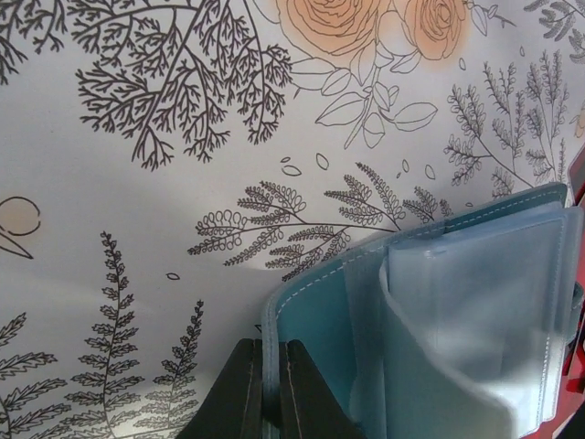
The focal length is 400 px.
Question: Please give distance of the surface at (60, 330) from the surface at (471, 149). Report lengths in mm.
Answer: 140 millimetres

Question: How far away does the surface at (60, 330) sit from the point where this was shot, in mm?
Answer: 76 millimetres

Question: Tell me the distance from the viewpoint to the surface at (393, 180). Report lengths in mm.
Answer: 126 millimetres

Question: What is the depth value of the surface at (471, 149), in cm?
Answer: 14.7 centimetres

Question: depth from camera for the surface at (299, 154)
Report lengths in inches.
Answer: 4.0 inches

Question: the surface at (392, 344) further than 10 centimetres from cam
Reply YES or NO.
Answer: YES

